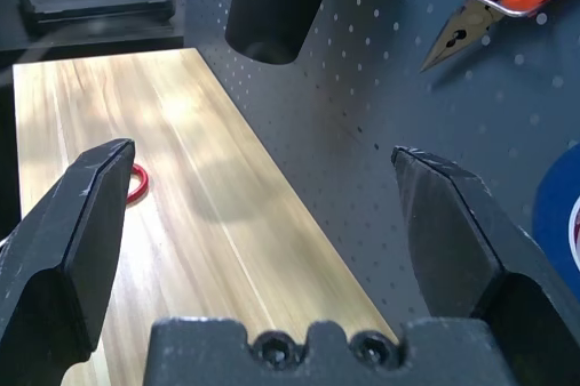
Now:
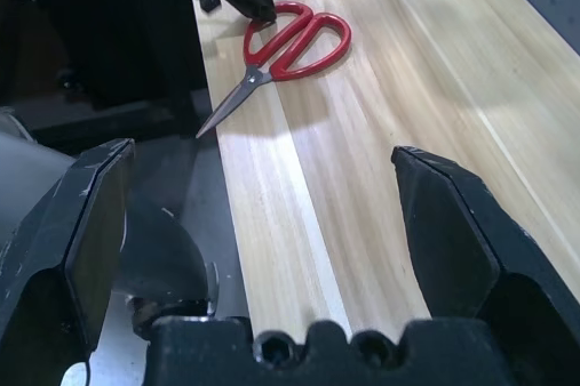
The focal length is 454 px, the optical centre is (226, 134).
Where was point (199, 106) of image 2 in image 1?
hidden
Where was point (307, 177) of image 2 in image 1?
hidden
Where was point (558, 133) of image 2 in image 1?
[272, 238]
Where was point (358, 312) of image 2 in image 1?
[122, 379]
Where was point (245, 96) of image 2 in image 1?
hidden
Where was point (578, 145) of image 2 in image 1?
[282, 246]
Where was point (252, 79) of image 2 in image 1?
hidden
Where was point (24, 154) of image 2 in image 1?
out of view
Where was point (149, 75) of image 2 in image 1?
out of view
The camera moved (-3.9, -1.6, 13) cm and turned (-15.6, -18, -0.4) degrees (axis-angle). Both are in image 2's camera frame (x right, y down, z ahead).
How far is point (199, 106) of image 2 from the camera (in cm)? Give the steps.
Same point in image 1: hidden, so can't triangulate
Depth by eye ~ 111.4 cm
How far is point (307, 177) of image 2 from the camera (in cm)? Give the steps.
Same point in image 1: hidden, so can't triangulate
Depth by eye ~ 31.3 cm
